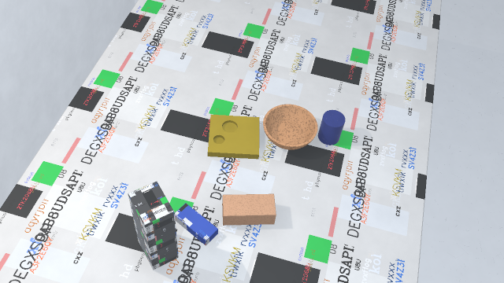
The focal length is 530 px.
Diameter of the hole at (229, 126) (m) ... 0.031
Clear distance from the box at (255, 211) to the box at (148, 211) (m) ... 0.093
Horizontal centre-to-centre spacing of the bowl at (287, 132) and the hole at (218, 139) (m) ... 0.139
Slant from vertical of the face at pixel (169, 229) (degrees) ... 0
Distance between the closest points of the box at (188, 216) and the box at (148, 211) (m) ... 0.025
